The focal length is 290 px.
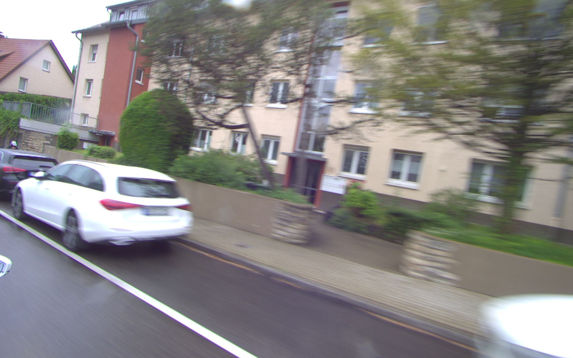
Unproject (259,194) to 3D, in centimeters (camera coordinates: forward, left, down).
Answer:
(783, 76, 18)

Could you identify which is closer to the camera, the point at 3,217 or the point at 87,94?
the point at 3,217

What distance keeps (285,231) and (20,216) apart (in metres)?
5.71

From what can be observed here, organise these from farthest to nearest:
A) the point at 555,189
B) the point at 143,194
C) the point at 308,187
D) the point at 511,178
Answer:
the point at 308,187
the point at 555,189
the point at 511,178
the point at 143,194

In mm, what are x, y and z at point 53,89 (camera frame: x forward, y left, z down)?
(31889, 25342, -10187)

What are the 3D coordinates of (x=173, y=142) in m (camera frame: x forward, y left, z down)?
(9.78, 3.78, -1.41)

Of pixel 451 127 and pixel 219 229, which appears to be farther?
pixel 219 229

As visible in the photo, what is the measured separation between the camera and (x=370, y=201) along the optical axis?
1028 cm

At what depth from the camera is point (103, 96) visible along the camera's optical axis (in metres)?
20.6

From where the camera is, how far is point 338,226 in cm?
1031

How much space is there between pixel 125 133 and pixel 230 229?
606 cm

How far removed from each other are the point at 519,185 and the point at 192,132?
9209 mm

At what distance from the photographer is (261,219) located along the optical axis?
732 cm

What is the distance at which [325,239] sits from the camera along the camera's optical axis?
25.6ft

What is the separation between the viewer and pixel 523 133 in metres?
5.08

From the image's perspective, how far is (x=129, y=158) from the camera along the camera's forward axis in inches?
421

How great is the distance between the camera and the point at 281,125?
585 inches

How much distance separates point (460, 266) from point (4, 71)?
130ft

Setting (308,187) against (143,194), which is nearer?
(143,194)

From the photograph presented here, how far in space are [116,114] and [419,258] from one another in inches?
815

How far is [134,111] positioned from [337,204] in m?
8.01

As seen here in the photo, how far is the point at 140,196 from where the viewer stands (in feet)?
16.0

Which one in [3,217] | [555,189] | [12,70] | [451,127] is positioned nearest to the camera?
[451,127]
